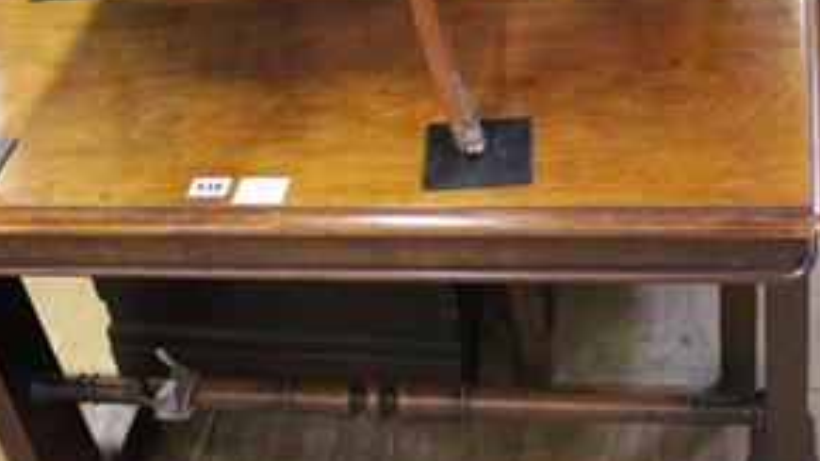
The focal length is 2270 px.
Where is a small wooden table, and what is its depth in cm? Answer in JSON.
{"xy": [264, 103], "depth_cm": 233.7}
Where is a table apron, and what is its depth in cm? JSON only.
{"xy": [312, 261], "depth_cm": 223.0}
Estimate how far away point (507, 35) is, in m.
2.358
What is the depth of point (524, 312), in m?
2.791
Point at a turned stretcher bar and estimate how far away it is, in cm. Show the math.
Position in the image: (405, 400)
Opposite edges: (32, 388), (762, 411)
Size in the image = √((762 - 32)² + (411 - 388)²) = 730 px
Physical size ≈ 84.7 cm
Distance from the camera = focal length · physical size / size in the image = 2270 · 84.7 / 730 = 263.4 cm
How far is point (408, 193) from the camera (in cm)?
218.9
